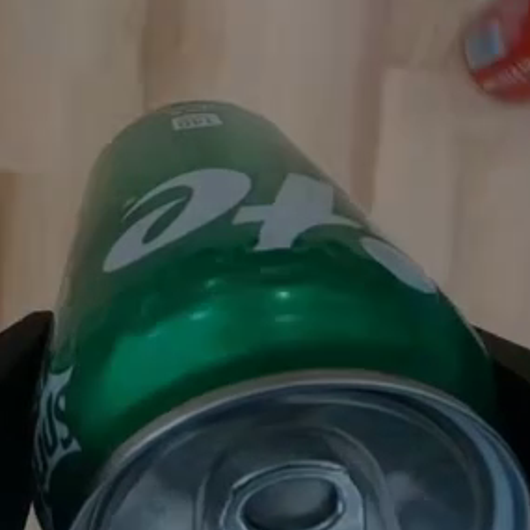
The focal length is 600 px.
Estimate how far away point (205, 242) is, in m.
0.073
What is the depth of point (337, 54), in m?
0.348
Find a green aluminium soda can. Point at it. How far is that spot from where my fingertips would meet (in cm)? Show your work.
Where the fingertips would meet: pixel (260, 351), depth ≈ 11.0 cm
Green aluminium soda can: pixel (268, 443), depth ≈ 6.4 cm
Forward = object depth - fingertip depth = 6.4 - 11.0 = -4.6 cm
Right of the fingertips ≈ -0.3 cm
Down from the fingertips ≈ 0.2 cm
Distance = √(forward² + right² + down²) = √((-4.6)² + (-0.3)² + 0.2²) = 4.6 cm
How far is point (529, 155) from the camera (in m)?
0.349
